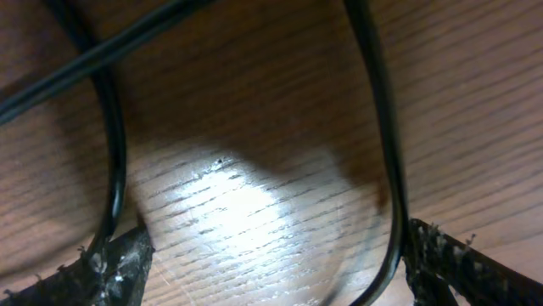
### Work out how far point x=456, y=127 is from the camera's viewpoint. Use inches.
Approx. 3.5 inches.

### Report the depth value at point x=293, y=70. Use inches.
Approx. 3.0 inches.

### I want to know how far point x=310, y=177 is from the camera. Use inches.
Approx. 3.6 inches.

